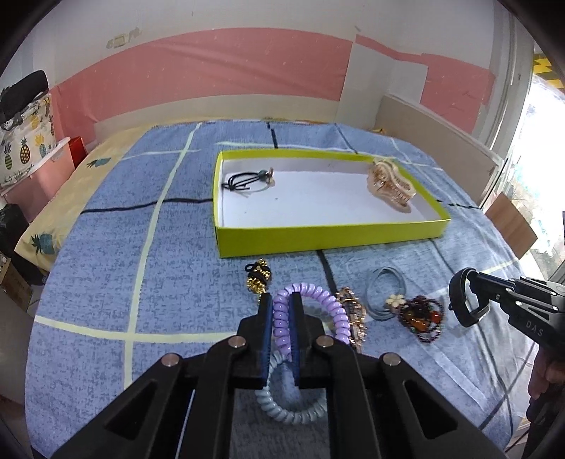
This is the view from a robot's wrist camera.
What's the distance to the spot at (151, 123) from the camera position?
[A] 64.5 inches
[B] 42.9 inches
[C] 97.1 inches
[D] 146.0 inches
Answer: B
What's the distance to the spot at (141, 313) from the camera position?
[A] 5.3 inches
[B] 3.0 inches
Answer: A
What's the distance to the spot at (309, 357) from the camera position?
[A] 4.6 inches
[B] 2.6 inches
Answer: B
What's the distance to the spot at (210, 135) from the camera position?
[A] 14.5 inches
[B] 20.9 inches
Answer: A
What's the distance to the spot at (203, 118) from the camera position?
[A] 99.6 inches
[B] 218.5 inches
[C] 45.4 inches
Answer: C
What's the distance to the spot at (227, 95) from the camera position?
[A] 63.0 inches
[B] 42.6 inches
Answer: B
